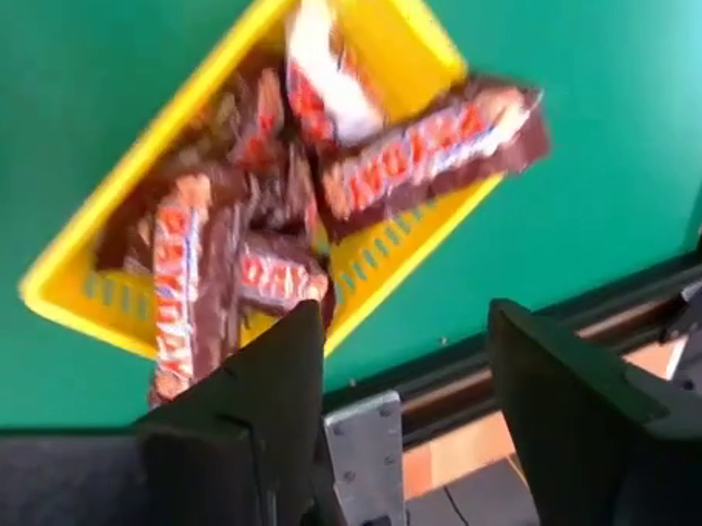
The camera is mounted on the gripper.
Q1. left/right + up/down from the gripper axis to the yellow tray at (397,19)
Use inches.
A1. right by 0.1, up by 2.7

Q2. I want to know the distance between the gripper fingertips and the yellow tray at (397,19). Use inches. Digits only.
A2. 4.2

